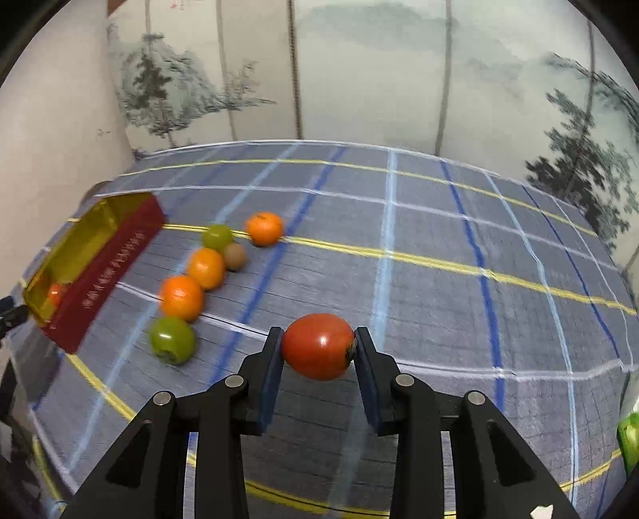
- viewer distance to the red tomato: 9.8 cm.
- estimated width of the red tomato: 3.1 cm.
